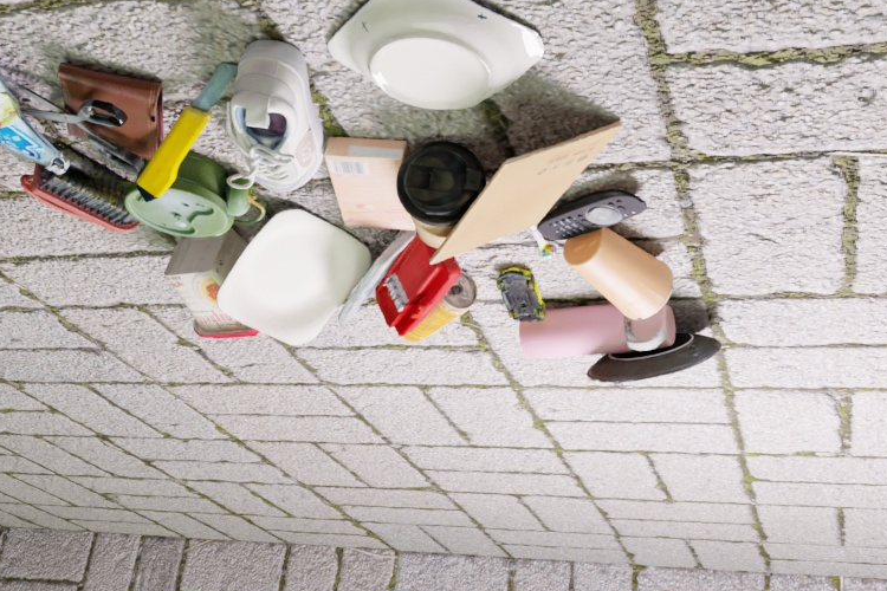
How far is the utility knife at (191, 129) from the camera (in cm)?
110.5
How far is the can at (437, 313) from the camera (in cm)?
142.9
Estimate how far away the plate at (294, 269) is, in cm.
133.4
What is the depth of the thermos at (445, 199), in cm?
115.0
